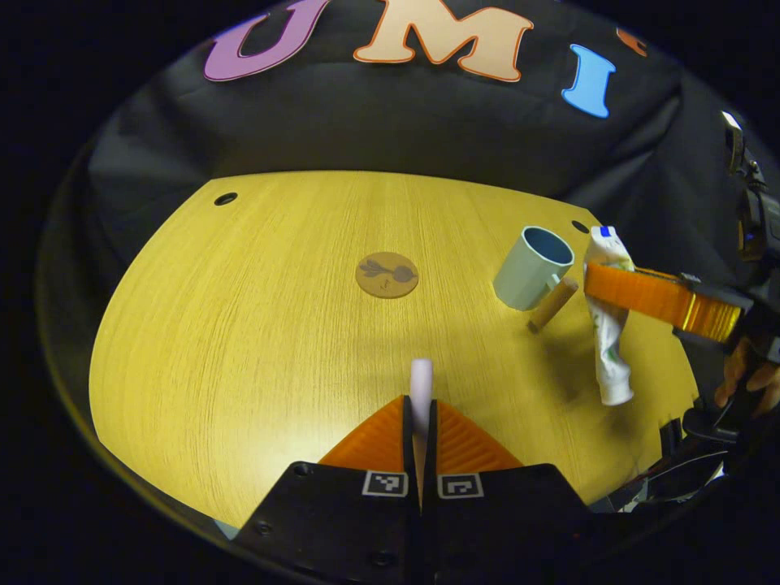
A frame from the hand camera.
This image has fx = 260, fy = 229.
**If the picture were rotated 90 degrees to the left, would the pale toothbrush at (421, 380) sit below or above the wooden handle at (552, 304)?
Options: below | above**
below

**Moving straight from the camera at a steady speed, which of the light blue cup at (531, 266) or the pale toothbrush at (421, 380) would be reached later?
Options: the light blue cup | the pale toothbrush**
the light blue cup

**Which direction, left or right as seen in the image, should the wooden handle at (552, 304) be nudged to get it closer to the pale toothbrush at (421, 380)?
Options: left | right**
left

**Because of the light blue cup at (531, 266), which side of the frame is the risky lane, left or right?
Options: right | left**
right

